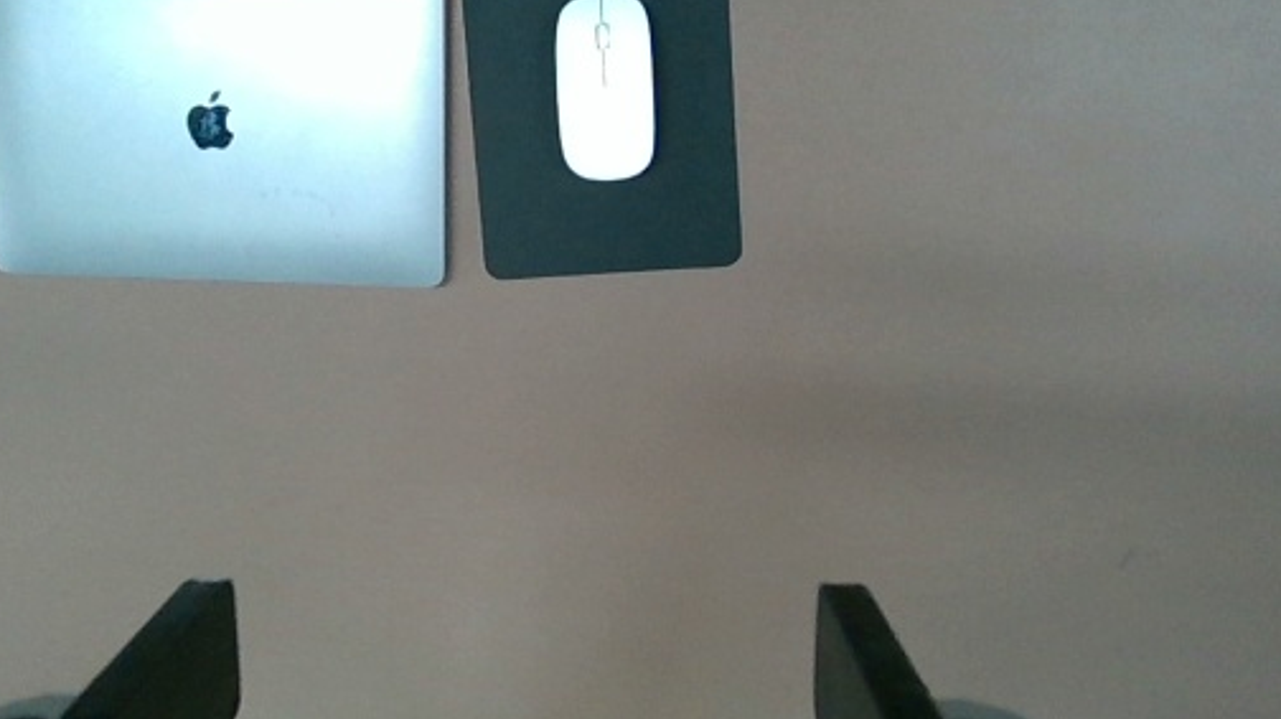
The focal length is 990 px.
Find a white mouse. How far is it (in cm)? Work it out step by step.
Location: (606, 36)
Edges: (556, 88), (653, 84)
Span in the image = sqrt((653 - 556)^2 + (88 - 84)^2) = 97 px
Physical span ≈ 5.9 cm
Distance = focal length * physical span / span in the image = 990 * 5.9 / 97 = 60.2 cm
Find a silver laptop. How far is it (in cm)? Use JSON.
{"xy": [209, 113], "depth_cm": 62.7}
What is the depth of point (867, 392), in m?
0.636
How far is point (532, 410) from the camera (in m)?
0.650
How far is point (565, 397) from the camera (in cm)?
64.8
